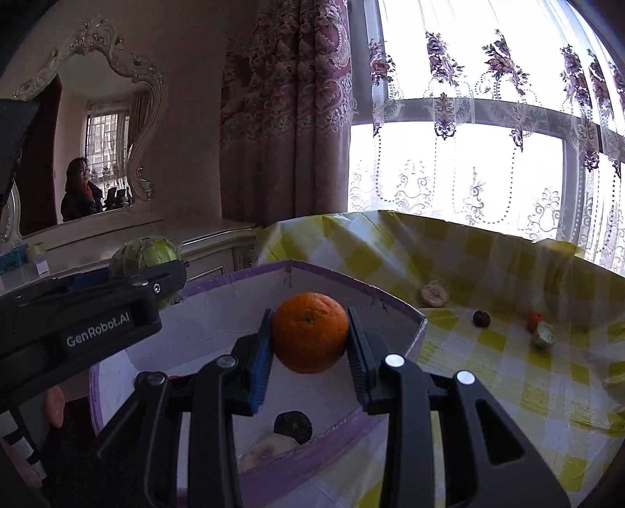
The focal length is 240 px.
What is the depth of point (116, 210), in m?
0.664
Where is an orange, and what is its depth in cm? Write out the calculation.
Location: (311, 332)
Edges: (271, 333), (348, 333)
Apparent size = 348 - 271 = 77 px
Real size: about 3.3 cm
Distance = focal length * real size / apparent size = 240 * 3.3 / 77 = 10.3 cm
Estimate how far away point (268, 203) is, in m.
0.623
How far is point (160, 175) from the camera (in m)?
0.760
